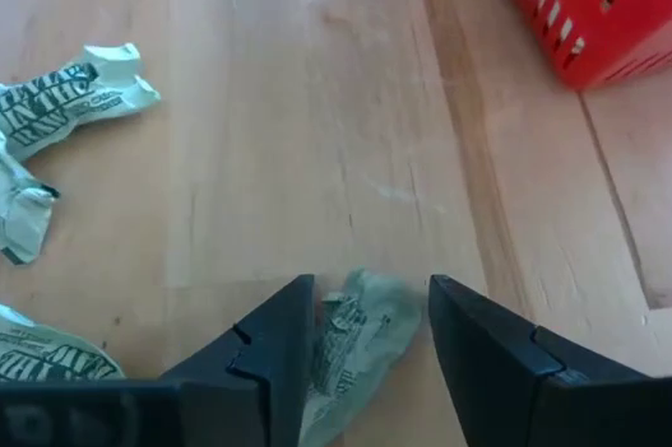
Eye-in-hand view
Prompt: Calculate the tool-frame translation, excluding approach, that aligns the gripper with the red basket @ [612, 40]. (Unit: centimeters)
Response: The in-plane displacement from the gripper axis to the red basket @ [612, 40] amounts to 6.1 cm right and 6.4 cm up.

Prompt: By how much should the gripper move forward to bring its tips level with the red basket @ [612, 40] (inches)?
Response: Approx. 0.9 in.

